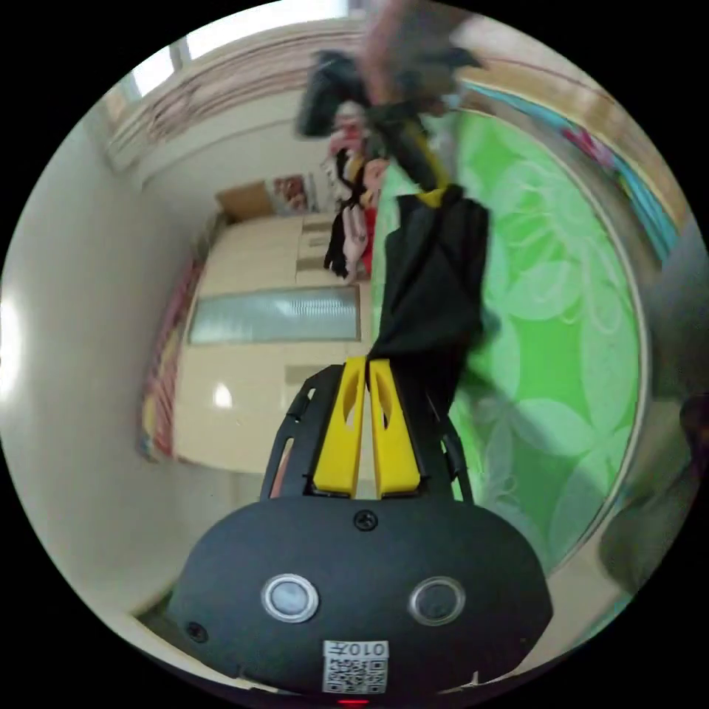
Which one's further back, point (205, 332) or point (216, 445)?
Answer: point (205, 332)
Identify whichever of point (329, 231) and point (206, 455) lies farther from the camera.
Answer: point (329, 231)
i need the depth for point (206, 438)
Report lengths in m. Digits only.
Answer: 1.24
